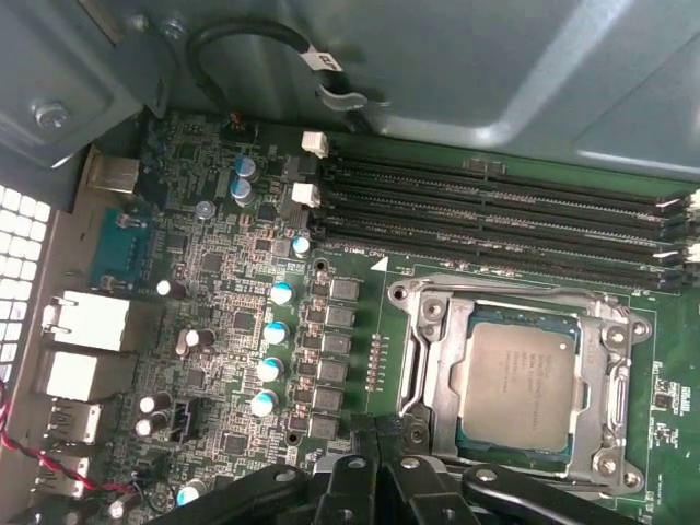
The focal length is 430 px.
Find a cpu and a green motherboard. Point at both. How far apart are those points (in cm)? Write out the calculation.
Cpu: pixel (514, 373), depth ≈ 15.9 cm
Green motherboard: pixel (209, 219), depth ≈ 17.6 cm
Gap in the image plane ≈ 13.2 cm
Depth gap = 17.6 - 15.9 = 1.7 cm
Total distance = √(gap in the image plane² + depth gap²) = √(13.2² + 1.7²) = 13.3 cm
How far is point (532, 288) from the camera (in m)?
0.170
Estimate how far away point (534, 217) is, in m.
0.174
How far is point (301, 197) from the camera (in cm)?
15.8
